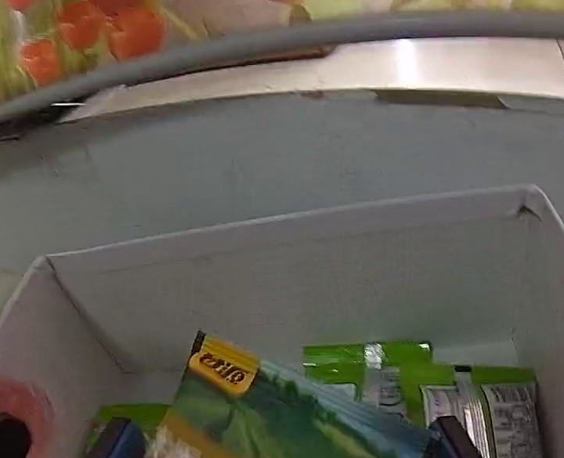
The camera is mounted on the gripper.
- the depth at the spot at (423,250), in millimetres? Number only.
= 241
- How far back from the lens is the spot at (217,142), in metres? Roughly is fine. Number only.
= 0.41
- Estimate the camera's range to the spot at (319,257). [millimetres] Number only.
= 250
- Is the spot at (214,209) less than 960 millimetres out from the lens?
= yes
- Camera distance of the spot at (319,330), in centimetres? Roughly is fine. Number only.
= 28
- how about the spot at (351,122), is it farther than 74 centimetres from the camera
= no
